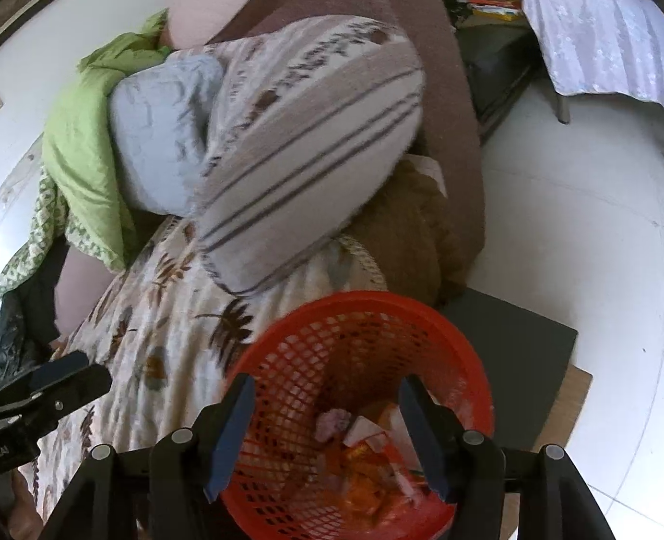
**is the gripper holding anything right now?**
no, it's open and empty

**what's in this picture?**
a black gripper is in front of a plastic basket with some crumpled wrappers and scraps in it, next to a couch piled with pillows and fabric.

**Pixel <486, 269> vs the red basket at <283, 348>, which is nearer the lens?**
The red basket at <283, 348>.

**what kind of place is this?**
it looks like a room in a home, with a cluttered couch and a pale tiled floor.

